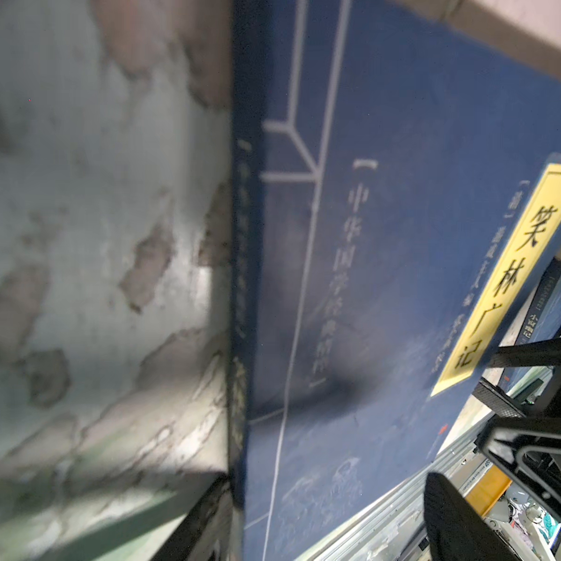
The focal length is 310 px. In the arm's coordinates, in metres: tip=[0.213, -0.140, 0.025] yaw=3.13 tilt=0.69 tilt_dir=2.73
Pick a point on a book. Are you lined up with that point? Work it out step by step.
Book: at (421, 162)
Going straight down, the gripper lands at: (308, 466)
Gap right in the picture ~ 0.027 m
Gap up in the picture ~ 0.081 m
Picture right, in the arm's axes = (cos(yaw), sin(yaw)) = (cos(3.13), sin(3.13)) = (-1.000, 0.012)
Picture up, in the arm's axes = (-sin(yaw), cos(yaw)) = (-0.012, -1.000)
Move = gap right * picture right + gap up * picture up = 0.027 * (-1.000, 0.012) + 0.081 * (-0.012, -1.000) = (-0.028, -0.081) m
Target = tip + move = (0.213, -0.140) + (-0.028, -0.081) = (0.185, -0.221) m
Distance to move = sqrt((-0.028)**2 + (-0.081)**2) = 0.086 m
Lined up (within 0.02 m)? 0.086 >= 0.02, so no
